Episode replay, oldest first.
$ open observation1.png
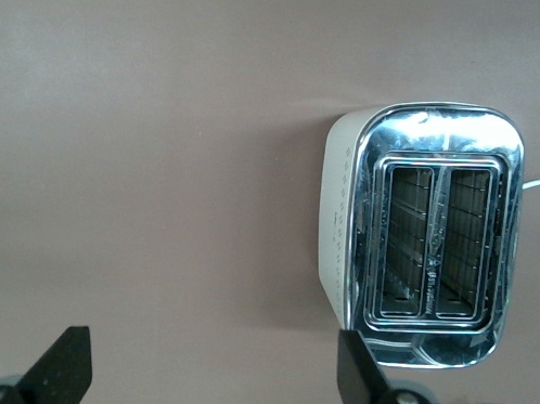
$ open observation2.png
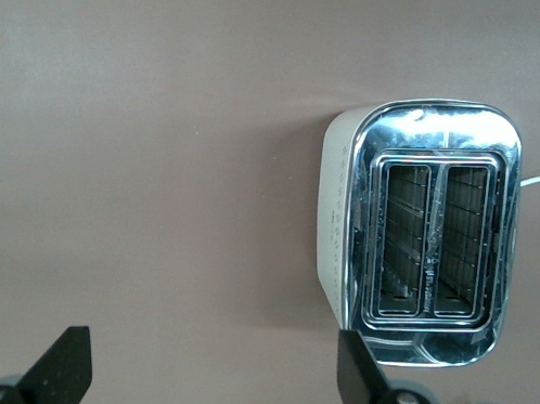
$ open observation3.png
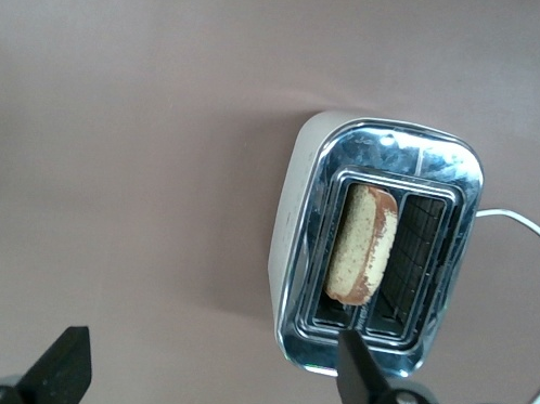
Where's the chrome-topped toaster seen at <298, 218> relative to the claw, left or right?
In the photo, the chrome-topped toaster seen at <298, 218> is found to the right of the gripper.

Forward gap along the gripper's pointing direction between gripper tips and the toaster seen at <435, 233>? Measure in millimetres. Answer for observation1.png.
The approach-axis offset between the TCP and the toaster seen at <435, 233> is 219 mm.

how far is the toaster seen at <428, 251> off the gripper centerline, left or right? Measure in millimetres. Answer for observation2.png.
The sideways correction needed to align the end effector with the toaster seen at <428, 251> is 181 mm to the right.

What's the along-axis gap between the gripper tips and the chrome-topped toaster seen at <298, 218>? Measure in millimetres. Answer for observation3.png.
The approach depth from the fingertips to the chrome-topped toaster seen at <298, 218> is about 213 mm.

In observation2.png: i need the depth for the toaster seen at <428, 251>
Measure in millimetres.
From where the picture was taken, the toaster seen at <428, 251> is about 386 mm away.

